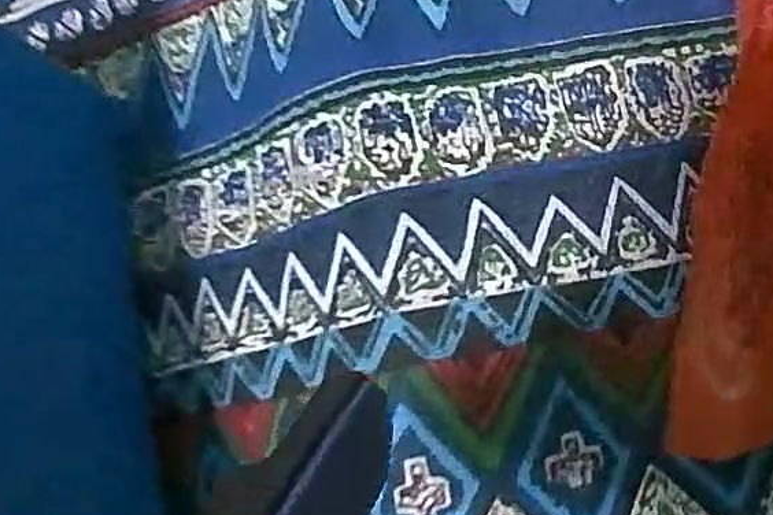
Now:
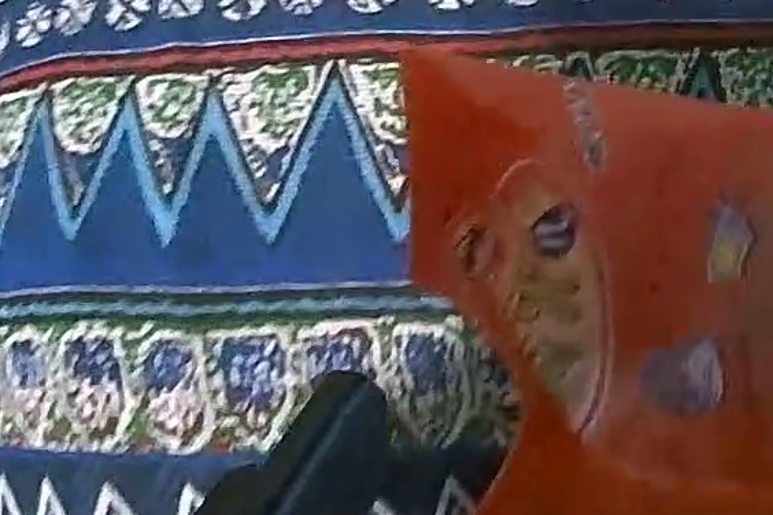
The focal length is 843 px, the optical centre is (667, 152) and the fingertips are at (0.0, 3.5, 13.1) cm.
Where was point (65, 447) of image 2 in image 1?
[363, 194]
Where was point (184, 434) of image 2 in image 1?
[469, 161]
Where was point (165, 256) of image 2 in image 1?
[439, 37]
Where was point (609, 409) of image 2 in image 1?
out of view
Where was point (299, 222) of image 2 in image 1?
[541, 0]
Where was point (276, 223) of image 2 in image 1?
[524, 3]
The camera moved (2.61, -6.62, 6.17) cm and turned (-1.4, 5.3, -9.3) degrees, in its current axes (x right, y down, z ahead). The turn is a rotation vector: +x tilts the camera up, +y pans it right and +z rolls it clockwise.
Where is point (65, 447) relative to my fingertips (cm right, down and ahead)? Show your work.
Same point in image 1: (363, 194)
Lens distortion: too large to triangulate
Depth by eye ≈ 12.8 cm
Right of the camera ≈ -12.0 cm
Down from the camera ≈ 5.9 cm
Offset = (right, down, depth) − fingertips = (-12.0, 5.9, 12.8) − (0.0, 3.5, 13.1) = (-12.0, 2.4, -0.3) cm
Between the fingers? no
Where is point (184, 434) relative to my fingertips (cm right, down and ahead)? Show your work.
Same point in image 1: (469, 161)
Lens distortion: too large to triangulate
Depth by eye ≈ 13.5 cm
Right of the camera ≈ -9.2 cm
Down from the camera ≈ 5.4 cm
Offset = (right, down, depth) − fingertips = (-9.2, 5.4, 13.5) − (0.0, 3.5, 13.1) = (-9.2, 1.9, 0.4) cm
Between the fingers? no
